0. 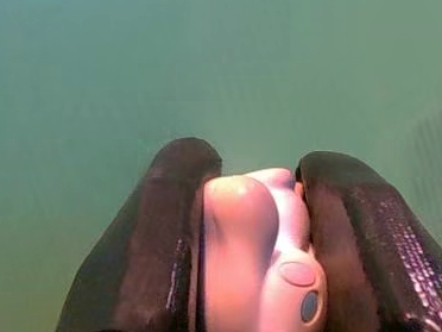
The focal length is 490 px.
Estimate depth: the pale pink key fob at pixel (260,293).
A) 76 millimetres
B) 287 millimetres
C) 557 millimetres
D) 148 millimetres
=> A
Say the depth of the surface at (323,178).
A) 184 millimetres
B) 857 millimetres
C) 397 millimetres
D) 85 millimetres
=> D
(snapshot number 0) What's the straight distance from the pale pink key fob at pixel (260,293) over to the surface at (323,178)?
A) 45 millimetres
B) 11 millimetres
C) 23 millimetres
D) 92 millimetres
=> C
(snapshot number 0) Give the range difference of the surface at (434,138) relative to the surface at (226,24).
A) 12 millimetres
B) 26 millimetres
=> B
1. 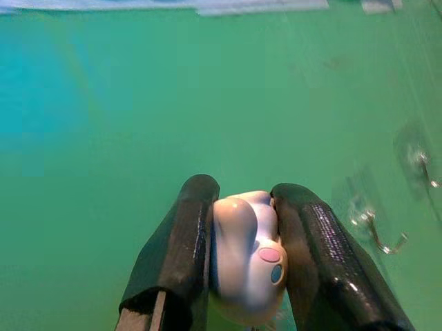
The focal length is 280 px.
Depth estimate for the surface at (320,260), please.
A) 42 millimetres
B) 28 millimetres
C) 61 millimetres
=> C
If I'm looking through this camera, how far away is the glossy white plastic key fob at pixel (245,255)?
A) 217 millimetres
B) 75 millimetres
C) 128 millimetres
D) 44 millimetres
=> B
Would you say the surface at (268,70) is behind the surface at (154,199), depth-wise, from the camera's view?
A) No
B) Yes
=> B
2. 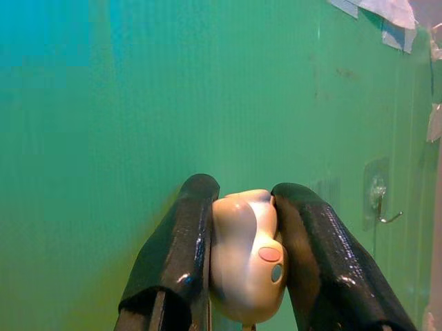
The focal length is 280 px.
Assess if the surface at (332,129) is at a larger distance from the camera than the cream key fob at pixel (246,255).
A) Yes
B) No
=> A
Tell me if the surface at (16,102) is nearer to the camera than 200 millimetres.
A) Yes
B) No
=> A
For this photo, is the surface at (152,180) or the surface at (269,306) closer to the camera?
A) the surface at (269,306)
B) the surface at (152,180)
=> A
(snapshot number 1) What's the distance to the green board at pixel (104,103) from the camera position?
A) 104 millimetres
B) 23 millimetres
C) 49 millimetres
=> A
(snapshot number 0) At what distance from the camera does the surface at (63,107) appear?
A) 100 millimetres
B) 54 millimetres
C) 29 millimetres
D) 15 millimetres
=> A
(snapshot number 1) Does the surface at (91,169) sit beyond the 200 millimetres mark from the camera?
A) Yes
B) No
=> B
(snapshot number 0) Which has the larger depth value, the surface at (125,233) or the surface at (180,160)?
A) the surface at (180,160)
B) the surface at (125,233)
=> A
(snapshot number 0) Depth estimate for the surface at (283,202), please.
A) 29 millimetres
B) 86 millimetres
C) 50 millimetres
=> B
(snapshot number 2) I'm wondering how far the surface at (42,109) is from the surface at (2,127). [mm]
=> 10 millimetres
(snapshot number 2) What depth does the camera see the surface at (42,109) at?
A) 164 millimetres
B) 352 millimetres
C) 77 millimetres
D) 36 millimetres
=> C
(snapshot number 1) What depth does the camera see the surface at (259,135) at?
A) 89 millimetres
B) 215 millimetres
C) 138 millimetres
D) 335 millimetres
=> C
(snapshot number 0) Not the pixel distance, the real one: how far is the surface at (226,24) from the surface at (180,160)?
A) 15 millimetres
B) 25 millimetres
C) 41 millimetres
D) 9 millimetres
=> C
